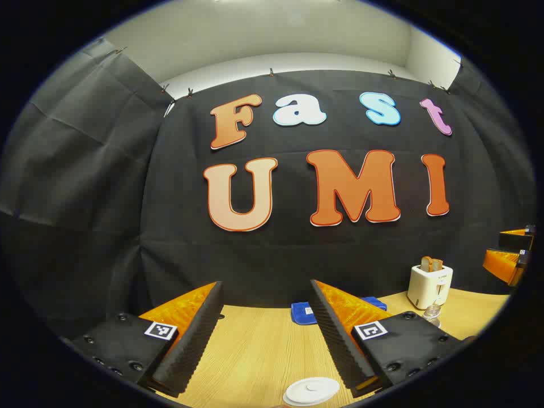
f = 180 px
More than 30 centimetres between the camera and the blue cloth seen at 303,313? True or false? true
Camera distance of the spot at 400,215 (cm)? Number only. 60.5
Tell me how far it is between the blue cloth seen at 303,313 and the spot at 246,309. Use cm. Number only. 26.4
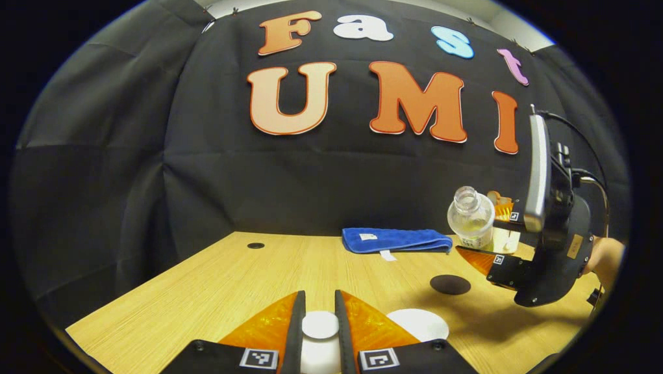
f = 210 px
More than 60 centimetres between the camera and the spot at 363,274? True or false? false
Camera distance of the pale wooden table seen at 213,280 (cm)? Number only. 37.5
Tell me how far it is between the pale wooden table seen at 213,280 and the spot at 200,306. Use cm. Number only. 11.9
